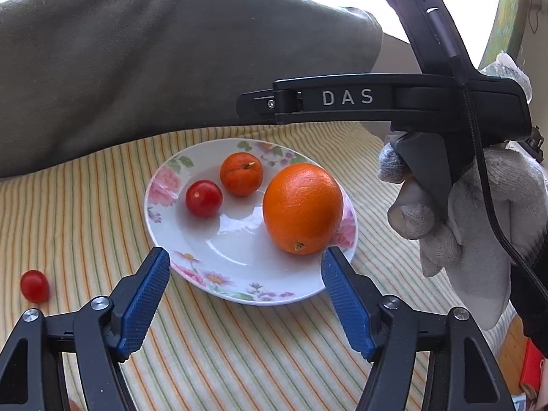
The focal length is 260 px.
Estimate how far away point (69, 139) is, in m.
0.232
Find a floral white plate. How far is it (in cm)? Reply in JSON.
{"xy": [228, 255], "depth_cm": 19.7}
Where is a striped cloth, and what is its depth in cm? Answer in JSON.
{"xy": [219, 371], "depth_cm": 13.0}
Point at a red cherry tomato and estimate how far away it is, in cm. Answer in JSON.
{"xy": [202, 196], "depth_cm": 20.4}
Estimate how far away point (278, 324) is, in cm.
16.1
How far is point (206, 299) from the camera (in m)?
0.171
